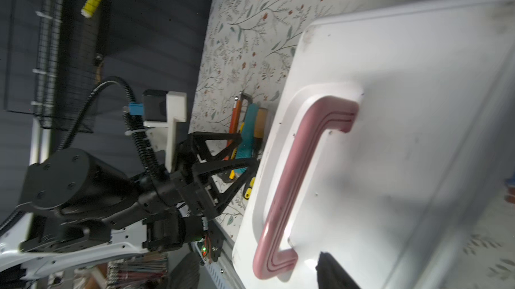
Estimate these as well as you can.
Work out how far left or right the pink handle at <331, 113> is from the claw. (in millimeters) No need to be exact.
44 mm to the right
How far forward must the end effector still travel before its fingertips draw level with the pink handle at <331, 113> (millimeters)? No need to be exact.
approx. 46 mm
